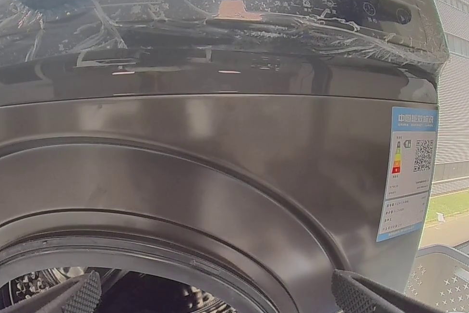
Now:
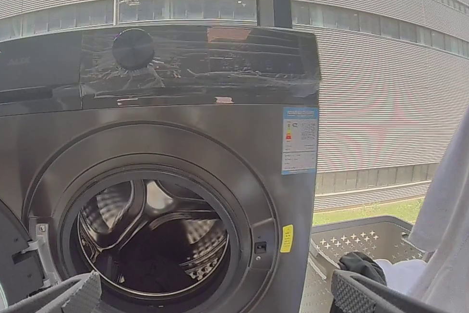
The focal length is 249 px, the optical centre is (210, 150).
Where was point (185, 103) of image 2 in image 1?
[180, 90]
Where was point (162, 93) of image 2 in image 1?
[119, 62]
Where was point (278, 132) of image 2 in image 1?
[382, 158]
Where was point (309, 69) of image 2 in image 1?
[433, 36]
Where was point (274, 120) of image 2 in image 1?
[377, 133]
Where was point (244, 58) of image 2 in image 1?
out of view
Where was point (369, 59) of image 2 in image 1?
hidden
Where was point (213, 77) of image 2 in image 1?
[253, 25]
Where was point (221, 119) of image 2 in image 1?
[271, 132]
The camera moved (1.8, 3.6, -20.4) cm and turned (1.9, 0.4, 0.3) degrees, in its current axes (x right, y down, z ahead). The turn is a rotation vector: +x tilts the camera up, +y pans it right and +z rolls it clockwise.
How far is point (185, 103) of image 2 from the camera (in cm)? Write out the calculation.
Same point in image 1: (180, 90)
Lens distortion: small
With the camera's turn undone = (180, 90) rotated by (-1.9, -0.4, -0.3) degrees = (178, 99)
Parallax in x = 178 - 185 = -7 px, too small to triangulate
Depth ~ 32.8 cm
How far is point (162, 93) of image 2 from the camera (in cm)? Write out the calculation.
Same point in image 1: (119, 62)
Lens distortion: too large to triangulate
Depth ~ 32.1 cm
